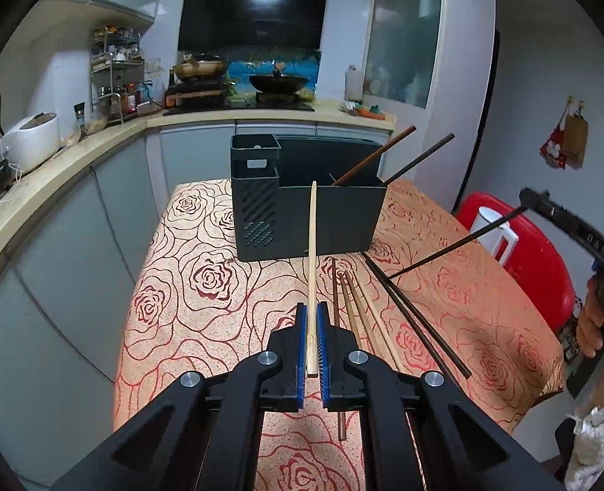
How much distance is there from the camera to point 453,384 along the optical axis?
5.9 cm

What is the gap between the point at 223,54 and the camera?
1.115 m

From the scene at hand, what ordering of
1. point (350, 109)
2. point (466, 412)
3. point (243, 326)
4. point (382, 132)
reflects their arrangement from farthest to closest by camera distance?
point (350, 109) → point (382, 132) → point (243, 326) → point (466, 412)

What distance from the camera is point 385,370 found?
2.77 inches

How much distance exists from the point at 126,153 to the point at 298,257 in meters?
0.879

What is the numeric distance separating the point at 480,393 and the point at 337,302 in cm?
22.3

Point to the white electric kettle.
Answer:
(493, 235)

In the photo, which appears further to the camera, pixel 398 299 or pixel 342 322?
pixel 398 299

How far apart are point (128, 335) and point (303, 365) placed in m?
0.258

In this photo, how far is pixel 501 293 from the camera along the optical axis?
32.7 centimetres

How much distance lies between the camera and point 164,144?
93.9cm

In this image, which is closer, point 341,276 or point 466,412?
point 466,412

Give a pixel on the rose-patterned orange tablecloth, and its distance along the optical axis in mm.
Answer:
[181,288], 291 mm

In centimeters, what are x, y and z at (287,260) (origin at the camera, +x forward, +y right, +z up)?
(35.5, -2.1, -2.2)

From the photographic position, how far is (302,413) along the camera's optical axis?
18.7 cm

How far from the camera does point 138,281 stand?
0.290 m

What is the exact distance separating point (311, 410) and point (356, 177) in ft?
1.002

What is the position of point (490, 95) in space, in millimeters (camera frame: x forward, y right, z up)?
(1423, 1719, 1400)

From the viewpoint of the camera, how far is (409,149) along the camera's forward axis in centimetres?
96.2
